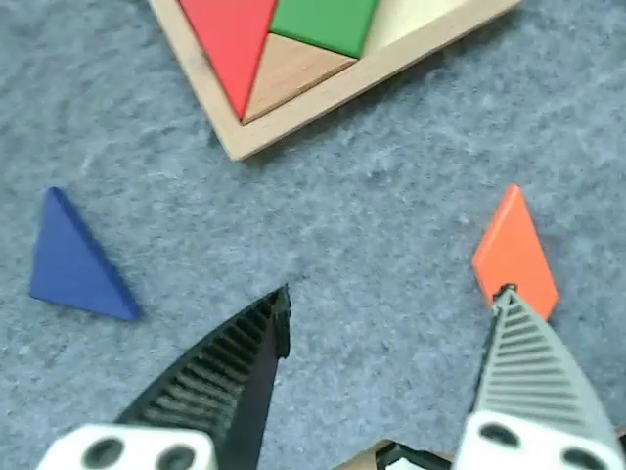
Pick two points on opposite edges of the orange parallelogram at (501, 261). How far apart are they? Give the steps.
Actual span ~ 2.7 cm
Endpoints: (475, 271), (542, 247)
Span in pixels = sqrt((542 - 475)**2 + (271 - 247)**2) = 71 px
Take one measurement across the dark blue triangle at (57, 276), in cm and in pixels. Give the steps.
Actual span ~ 3.4 cm
Endpoints: (30, 295), (101, 248)
Span in pixels = sqrt((101 - 30)**2 + (295 - 248)**2) = 85 px
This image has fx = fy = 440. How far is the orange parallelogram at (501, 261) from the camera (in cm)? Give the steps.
Distance from the camera = focal length * actual span / span in pixels = 440 * 2.7 / 71 = 16.7 cm
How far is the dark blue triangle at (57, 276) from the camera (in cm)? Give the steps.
Distance from the camera = focal length * actual span / span in pixels = 440 * 3.4 / 85 = 17.6 cm
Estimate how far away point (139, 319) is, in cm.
19.3
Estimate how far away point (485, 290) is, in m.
0.173
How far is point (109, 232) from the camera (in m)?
0.188
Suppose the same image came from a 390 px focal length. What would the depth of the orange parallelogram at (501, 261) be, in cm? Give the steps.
Distance from the camera = focal length * actual span / span in pixels = 390 * 2.7 / 71 = 14.8 cm
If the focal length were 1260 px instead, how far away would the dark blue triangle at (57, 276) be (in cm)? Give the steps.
Distance from the camera = focal length * actual span / span in pixels = 1260 * 3.4 / 85 = 50.4 cm
